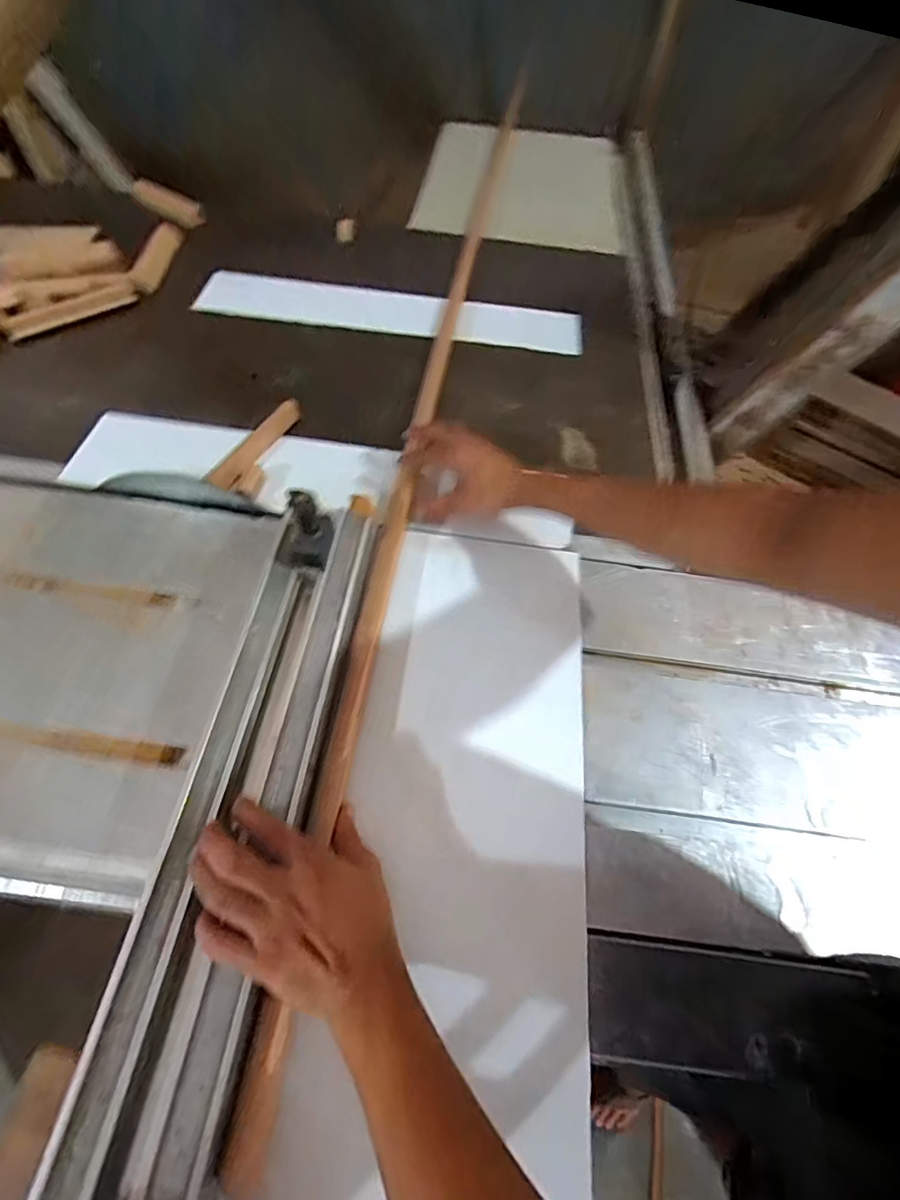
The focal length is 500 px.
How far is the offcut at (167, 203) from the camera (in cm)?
91.4
